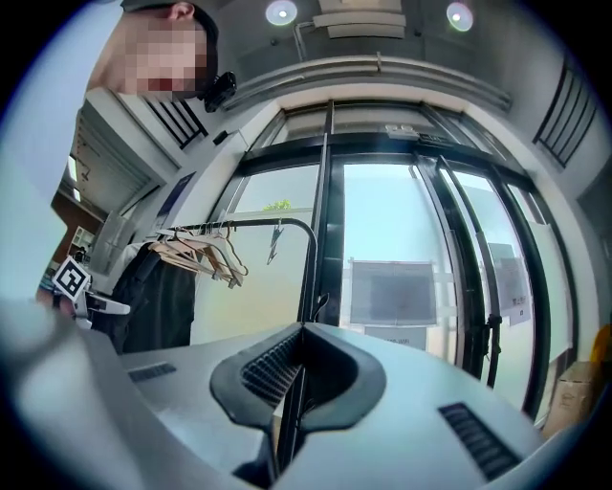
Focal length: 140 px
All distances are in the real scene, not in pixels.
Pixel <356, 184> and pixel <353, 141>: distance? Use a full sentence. A straight line from pixel <356, 184> to pixel <353, 141> would be 484 millimetres long.
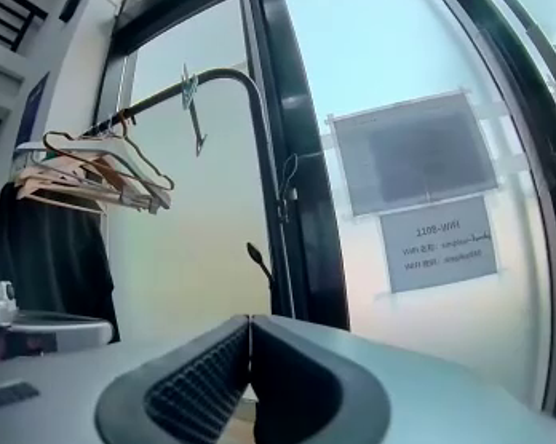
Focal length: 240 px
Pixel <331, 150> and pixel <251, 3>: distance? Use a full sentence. A straight line from pixel <331, 150> to pixel <251, 3> would be 704 millimetres long.
